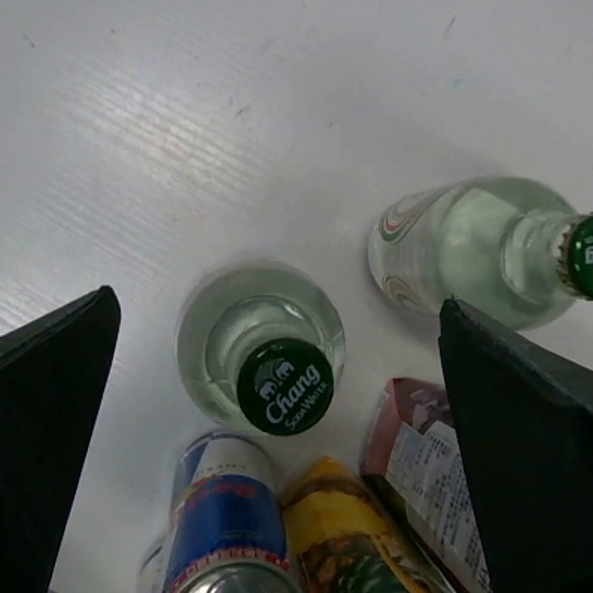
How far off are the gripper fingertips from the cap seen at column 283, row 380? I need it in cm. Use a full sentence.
The straight-line distance between the gripper tips and the cap seen at column 283, row 380 is 2.1 centimetres.
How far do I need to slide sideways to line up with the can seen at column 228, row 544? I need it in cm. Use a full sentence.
In the left-right direction, the can seen at column 228, row 544 is displaced from the claw by 1.8 centimetres left.
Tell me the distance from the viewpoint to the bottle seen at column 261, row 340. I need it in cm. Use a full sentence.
The bottle seen at column 261, row 340 is at a depth of 16.1 centimetres.
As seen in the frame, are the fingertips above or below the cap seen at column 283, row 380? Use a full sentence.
The fingertips appear above the cap seen at column 283, row 380 in the frame.
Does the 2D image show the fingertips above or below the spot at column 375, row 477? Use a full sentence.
The fingertips appear above the spot at column 375, row 477 in the 2D image.
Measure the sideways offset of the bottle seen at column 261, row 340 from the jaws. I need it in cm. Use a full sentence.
The off-center distance of the bottle seen at column 261, row 340 from the gripper centerline is 0.5 centimetres left.
